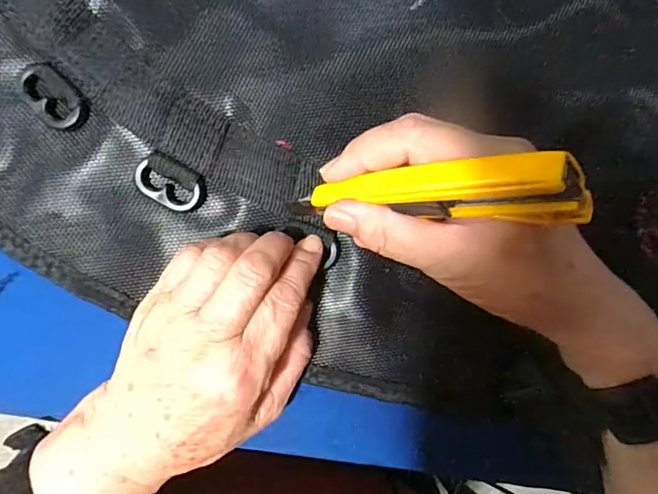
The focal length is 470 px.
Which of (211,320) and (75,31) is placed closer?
(211,320)

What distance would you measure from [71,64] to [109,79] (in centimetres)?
2.2

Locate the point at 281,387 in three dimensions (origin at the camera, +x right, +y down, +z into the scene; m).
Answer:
(-0.026, 0.079, 0.266)

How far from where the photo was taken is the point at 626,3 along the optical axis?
0.286 m

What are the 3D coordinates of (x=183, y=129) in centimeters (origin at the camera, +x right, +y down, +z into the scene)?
(-8.4, -6.9, 28.3)

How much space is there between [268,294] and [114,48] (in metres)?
0.169

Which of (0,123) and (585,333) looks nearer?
(585,333)

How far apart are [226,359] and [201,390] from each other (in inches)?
0.74

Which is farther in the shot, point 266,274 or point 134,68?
point 134,68

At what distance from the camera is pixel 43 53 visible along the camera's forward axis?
0.281 m

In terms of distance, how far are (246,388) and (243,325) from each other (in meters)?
0.030

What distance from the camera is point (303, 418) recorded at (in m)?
0.306

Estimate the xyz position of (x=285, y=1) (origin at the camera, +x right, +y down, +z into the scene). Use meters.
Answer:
(-0.025, -0.148, 0.288)

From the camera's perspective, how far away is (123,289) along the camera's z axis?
0.284 meters

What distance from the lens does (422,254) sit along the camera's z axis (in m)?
0.215

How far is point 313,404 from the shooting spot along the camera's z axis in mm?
308

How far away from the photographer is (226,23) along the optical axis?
285mm

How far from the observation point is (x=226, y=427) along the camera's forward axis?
0.241 m

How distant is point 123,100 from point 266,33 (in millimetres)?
91

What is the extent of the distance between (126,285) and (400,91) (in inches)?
7.86

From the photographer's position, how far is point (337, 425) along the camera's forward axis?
305mm
